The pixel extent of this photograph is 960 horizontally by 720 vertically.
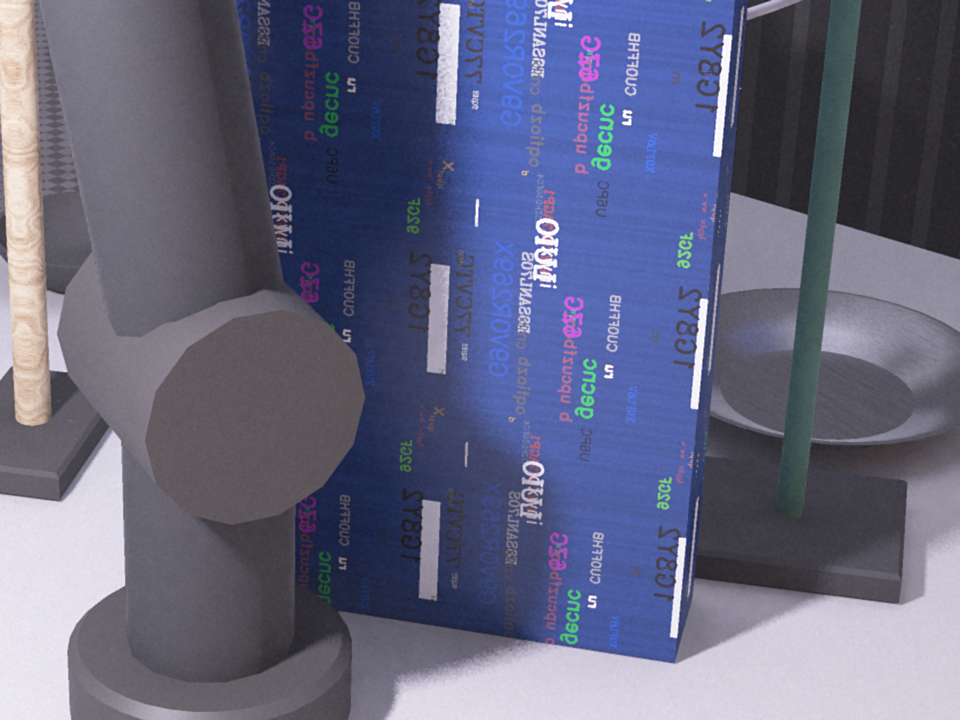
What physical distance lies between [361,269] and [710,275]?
0.451 ft

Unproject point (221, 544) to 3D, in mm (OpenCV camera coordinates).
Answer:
(-95, 68, 910)

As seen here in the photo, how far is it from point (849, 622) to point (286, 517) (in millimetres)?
269

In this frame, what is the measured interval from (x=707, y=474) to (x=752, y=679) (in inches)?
5.69

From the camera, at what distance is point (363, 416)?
39.56 inches

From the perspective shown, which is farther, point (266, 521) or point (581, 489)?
point (581, 489)

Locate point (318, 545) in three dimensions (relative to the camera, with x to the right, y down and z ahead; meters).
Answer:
(-0.067, 0.077, 1.037)

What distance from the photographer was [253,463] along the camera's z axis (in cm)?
88.4

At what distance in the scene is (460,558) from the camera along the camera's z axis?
1024 millimetres

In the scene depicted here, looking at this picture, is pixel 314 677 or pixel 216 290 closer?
pixel 216 290

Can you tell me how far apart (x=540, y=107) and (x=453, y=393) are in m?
0.13

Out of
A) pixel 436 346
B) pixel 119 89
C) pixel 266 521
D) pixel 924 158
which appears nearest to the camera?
pixel 119 89

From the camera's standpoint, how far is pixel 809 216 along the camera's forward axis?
1.04 m

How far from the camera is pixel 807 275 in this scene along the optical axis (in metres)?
1.05

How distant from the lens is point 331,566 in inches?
40.93

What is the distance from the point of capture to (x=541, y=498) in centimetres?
100.3

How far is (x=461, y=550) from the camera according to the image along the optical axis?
1.02m
